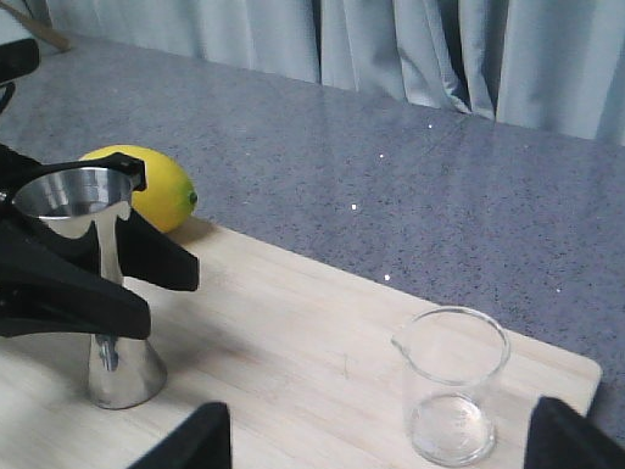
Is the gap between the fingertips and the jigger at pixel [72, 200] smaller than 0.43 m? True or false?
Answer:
true
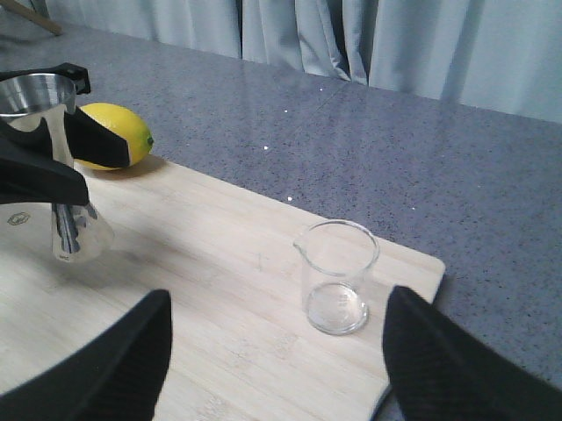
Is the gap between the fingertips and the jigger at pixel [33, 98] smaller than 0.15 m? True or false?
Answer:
false
